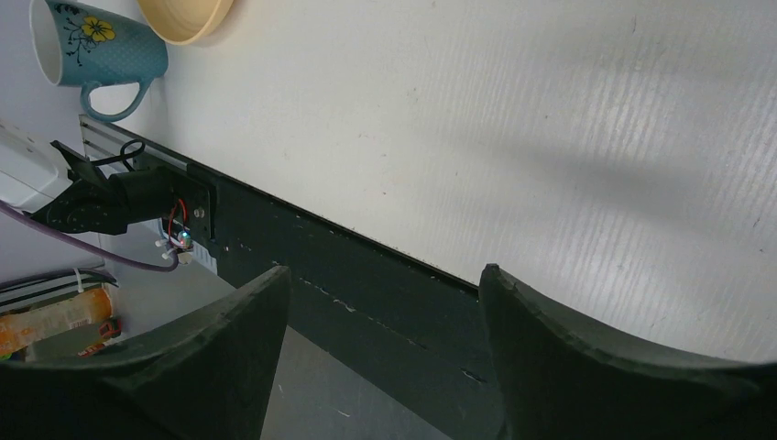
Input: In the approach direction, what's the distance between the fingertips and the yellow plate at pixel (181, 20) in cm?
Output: 33.7 centimeters from the fingertips.
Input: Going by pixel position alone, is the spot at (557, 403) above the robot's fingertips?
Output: Nope.
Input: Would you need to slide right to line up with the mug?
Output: Nope
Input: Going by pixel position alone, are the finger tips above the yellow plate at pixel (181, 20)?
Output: Nope.
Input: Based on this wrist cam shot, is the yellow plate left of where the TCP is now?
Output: Yep
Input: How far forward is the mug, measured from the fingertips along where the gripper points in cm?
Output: 30.1 centimeters forward.
